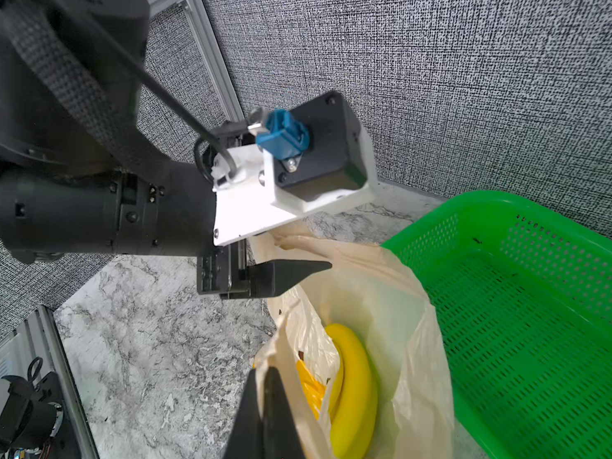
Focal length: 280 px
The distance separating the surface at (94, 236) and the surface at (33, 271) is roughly 734 mm.
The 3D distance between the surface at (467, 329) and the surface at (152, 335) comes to 548 mm.
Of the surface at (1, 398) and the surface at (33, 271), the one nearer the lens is the surface at (1, 398).
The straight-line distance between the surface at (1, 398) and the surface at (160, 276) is 312 mm.
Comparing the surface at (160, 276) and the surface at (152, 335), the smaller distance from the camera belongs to the surface at (152, 335).
